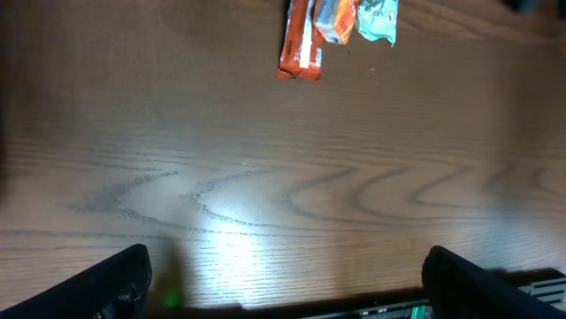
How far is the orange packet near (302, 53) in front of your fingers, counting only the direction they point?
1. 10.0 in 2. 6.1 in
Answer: 1
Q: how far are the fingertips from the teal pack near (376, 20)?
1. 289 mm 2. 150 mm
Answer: 1
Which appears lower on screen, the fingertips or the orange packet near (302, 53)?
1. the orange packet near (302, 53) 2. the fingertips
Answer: 2
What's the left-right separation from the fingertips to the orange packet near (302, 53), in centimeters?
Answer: right: 1.8 cm
